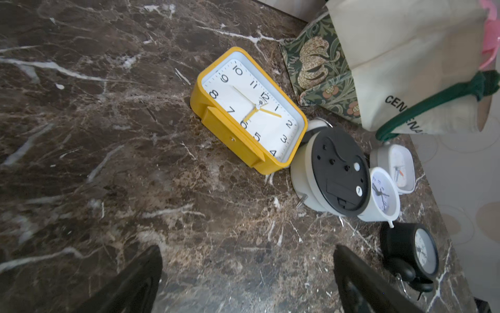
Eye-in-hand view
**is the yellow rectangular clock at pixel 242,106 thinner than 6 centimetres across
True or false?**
false

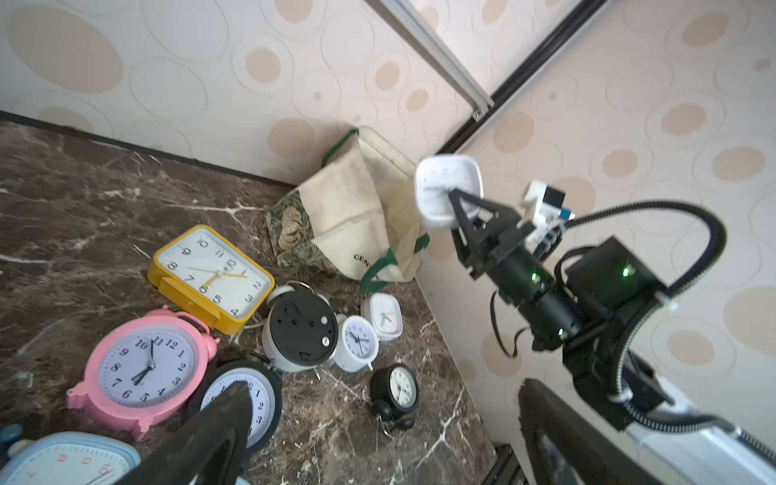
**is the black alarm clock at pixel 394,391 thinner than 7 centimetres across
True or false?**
false

